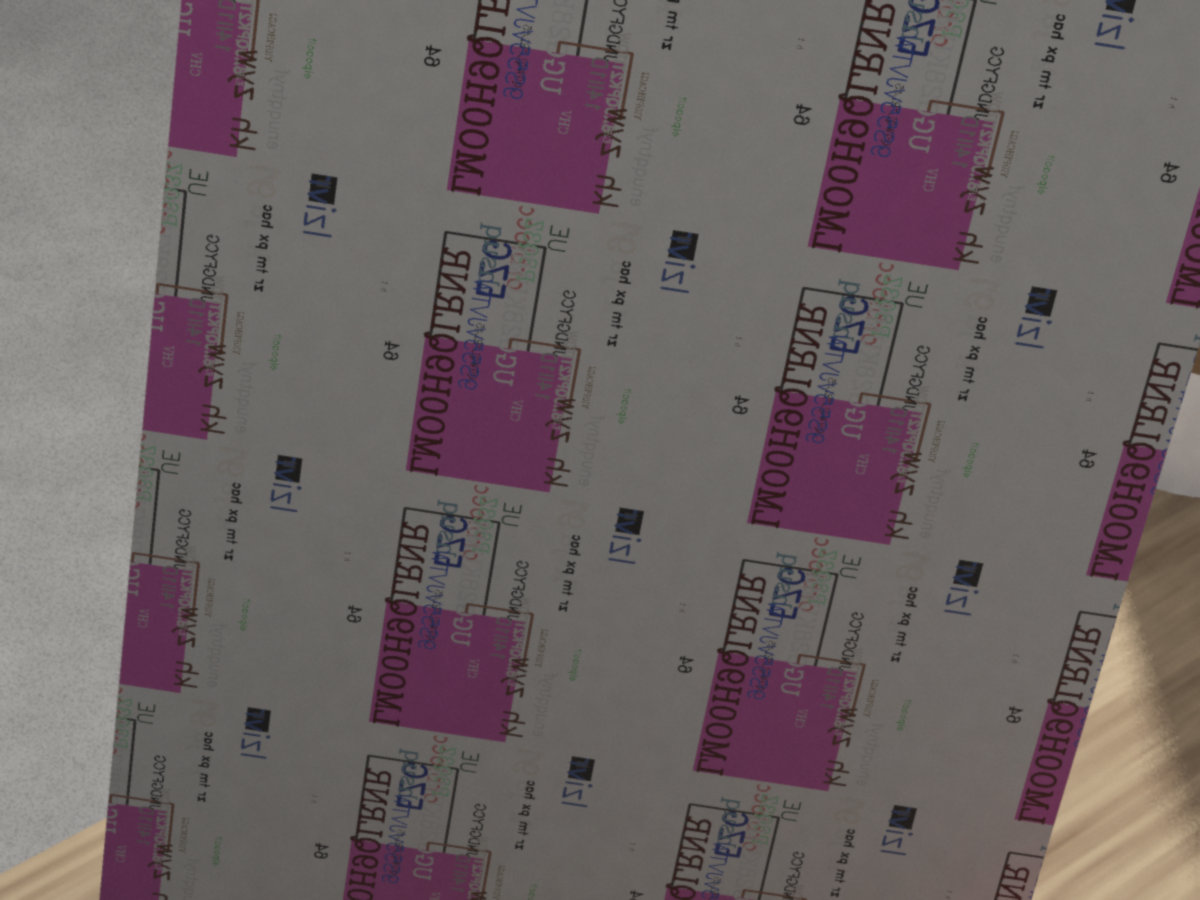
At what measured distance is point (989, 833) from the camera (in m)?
0.796

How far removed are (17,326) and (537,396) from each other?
5.125 feet

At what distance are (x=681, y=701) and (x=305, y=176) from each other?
0.462 ft

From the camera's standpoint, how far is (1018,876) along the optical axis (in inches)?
31.62

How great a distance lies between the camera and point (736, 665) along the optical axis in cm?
77.3

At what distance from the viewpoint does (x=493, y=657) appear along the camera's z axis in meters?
0.776

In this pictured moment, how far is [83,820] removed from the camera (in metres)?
1.964

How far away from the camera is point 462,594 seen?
0.766 metres

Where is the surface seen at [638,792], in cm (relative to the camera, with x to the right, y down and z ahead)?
(0.8, 6.9, 79.6)

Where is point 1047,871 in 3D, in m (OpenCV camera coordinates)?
(0.107, 0.101, 0.942)

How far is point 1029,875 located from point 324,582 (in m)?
0.158

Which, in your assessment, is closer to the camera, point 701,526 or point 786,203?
point 786,203

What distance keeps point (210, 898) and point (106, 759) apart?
3.907ft

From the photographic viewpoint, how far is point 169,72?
2.482 meters

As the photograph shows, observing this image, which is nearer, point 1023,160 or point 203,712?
point 1023,160

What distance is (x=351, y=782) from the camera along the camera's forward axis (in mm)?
799

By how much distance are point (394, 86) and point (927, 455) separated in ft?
0.410

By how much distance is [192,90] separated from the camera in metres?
0.697

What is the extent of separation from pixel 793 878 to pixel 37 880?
0.187 metres

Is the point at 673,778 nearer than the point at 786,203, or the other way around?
the point at 786,203

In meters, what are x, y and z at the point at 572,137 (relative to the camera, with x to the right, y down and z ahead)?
(-0.005, -0.055, 0.698)
